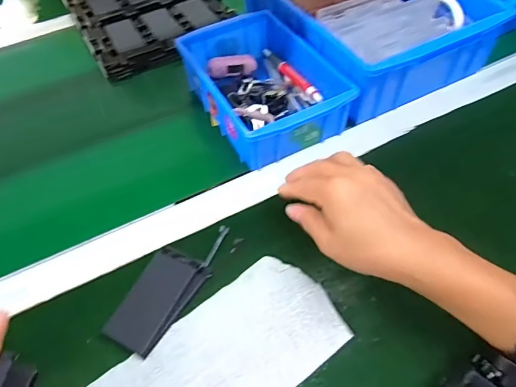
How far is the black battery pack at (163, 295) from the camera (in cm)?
35.3
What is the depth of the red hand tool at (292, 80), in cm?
51.3
